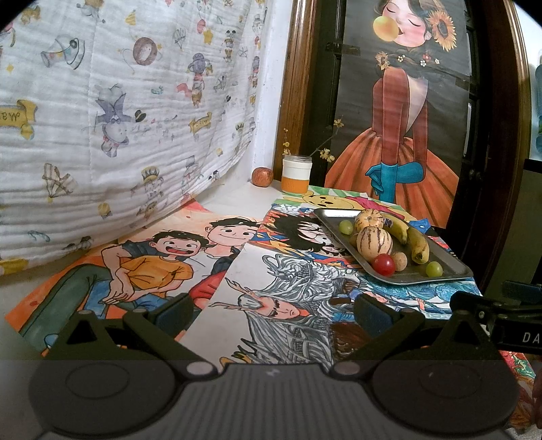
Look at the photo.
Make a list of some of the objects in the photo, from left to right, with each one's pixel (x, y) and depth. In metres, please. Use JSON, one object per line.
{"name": "colorful cartoon poster", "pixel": [190, 250], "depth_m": 0.303}
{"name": "red apple", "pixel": [263, 177], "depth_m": 0.722}
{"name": "colorful cartoon poster", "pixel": [269, 306], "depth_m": 0.218}
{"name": "colorful cartoon poster", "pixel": [292, 231], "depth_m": 0.415}
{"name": "orange and white jar", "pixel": [296, 170], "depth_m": 0.669}
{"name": "colorful cartoon poster", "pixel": [315, 197], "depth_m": 0.704}
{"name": "green grape", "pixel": [346, 227], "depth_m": 0.432}
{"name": "striped small pumpkin", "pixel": [372, 241], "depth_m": 0.311}
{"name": "red tomato", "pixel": [383, 264], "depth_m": 0.287}
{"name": "yellow banana", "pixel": [393, 225], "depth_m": 0.444}
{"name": "colorful cartoon poster", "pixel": [402, 103], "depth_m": 0.812}
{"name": "yellow banana", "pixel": [419, 244], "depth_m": 0.346}
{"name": "green grape", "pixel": [434, 269], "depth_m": 0.295}
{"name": "gray metal tray", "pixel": [453, 269], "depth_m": 0.328}

